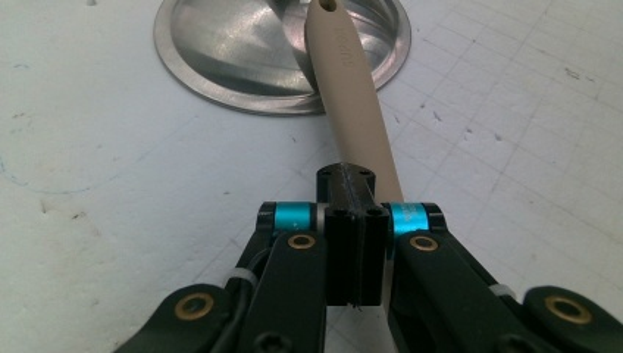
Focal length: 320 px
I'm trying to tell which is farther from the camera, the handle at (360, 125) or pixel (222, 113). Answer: pixel (222, 113)
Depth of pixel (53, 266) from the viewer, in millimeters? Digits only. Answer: 112
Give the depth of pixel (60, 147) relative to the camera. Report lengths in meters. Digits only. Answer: 0.137
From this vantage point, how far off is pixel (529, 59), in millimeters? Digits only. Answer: 184
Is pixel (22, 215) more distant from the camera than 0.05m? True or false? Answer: true
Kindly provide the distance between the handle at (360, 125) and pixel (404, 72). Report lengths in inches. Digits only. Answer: 3.4
